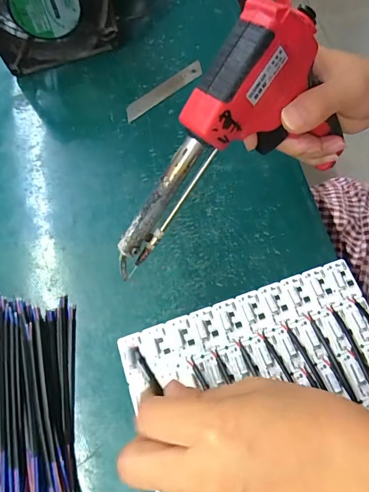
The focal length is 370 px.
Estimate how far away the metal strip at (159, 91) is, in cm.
38.5
